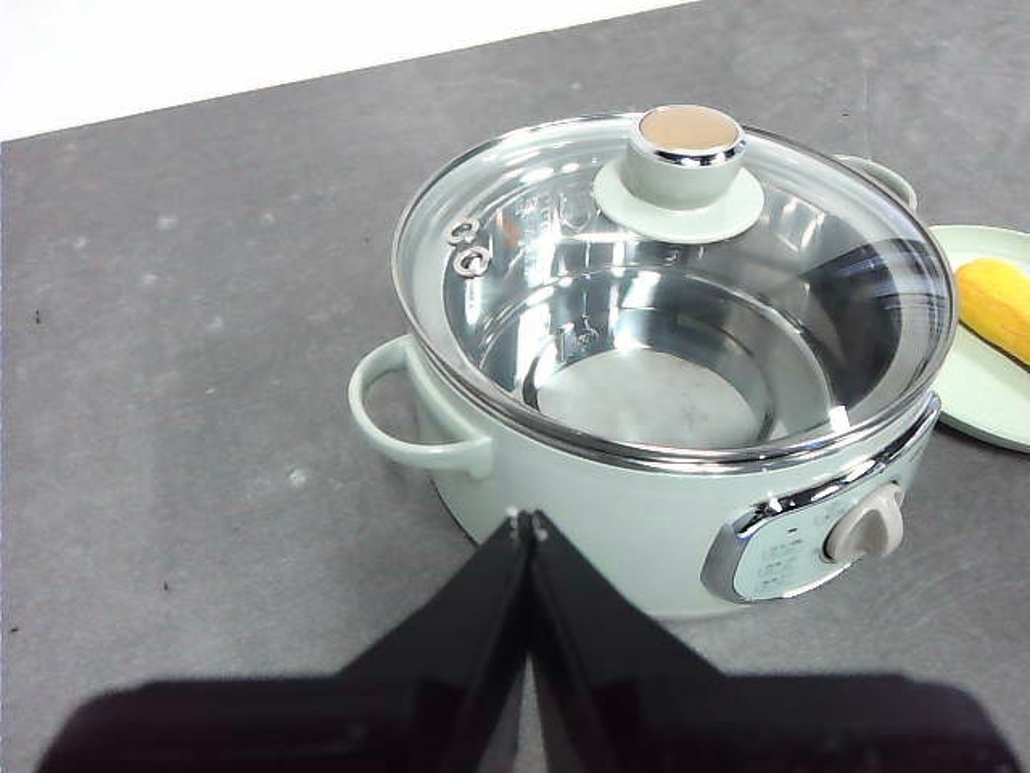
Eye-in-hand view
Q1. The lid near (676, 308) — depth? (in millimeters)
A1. 409

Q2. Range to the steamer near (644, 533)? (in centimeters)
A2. 28.0

